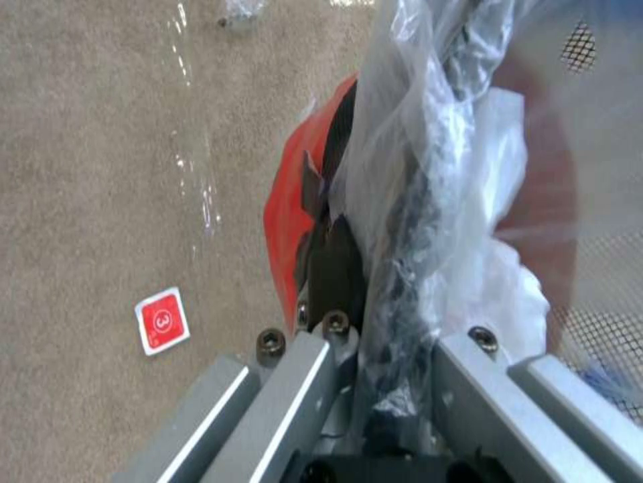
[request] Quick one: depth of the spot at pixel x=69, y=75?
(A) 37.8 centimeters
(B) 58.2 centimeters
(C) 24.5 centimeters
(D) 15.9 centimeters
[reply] (A) 37.8 centimeters
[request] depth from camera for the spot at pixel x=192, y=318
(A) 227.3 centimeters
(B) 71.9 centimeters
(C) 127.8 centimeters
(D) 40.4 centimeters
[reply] (D) 40.4 centimeters
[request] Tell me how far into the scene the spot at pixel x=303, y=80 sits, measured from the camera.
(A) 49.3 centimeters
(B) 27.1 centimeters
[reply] (A) 49.3 centimeters
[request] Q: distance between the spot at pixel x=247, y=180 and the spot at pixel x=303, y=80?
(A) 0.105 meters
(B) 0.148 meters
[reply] (B) 0.148 meters
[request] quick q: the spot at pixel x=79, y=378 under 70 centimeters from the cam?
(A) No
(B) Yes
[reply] (B) Yes
